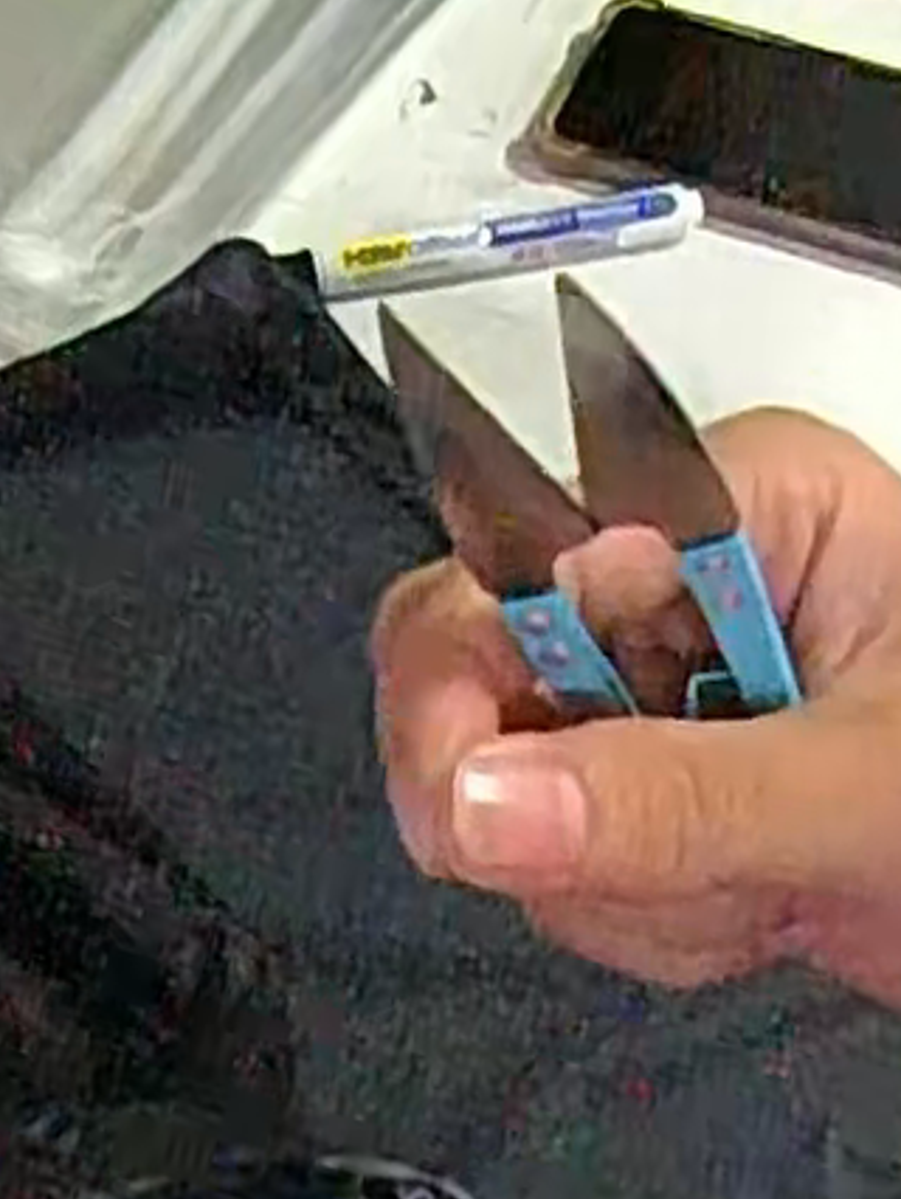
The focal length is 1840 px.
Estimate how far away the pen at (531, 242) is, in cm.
53.6
